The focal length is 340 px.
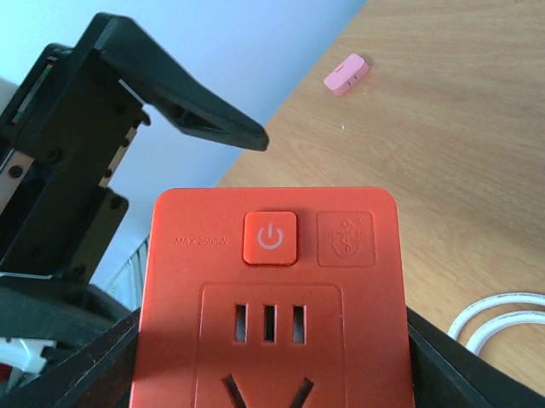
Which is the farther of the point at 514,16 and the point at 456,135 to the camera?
the point at 514,16

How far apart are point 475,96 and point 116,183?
616mm

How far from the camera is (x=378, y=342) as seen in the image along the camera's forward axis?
0.223ft

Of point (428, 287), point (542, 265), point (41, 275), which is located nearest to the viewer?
point (41, 275)

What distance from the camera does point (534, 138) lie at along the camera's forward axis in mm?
290

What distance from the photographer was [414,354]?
0.232ft

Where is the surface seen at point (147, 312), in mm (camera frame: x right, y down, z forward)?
(-27, 24, 73)

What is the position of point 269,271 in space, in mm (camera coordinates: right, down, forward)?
(0, 15, 74)

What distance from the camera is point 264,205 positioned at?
78 millimetres

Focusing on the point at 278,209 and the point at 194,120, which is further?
the point at 194,120

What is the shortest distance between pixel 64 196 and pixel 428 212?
302mm

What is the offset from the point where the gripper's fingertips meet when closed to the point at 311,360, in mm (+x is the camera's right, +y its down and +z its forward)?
(8, -1, -27)

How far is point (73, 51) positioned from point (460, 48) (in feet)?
1.404

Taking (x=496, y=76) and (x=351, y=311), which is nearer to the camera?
(x=351, y=311)

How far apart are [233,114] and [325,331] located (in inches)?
3.78

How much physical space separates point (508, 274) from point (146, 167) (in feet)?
2.016

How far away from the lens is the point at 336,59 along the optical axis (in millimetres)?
591

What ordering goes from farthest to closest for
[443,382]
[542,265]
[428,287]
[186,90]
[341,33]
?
[341,33] → [428,287] → [542,265] → [186,90] → [443,382]

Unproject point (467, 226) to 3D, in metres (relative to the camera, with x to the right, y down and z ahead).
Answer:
(0.173, 0.022, 0.291)

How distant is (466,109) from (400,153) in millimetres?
79

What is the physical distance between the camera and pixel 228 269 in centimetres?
7.5

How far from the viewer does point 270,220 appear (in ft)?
0.248

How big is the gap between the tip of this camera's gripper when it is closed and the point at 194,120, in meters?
0.115

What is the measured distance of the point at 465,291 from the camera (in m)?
0.266

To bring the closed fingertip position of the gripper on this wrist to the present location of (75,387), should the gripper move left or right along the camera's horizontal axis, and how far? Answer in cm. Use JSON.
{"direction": "left", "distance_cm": 3.3}

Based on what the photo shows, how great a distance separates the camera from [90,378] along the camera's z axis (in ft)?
0.190

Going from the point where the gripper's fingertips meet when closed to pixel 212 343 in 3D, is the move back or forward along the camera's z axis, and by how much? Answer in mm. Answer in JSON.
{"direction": "back", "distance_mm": 25}
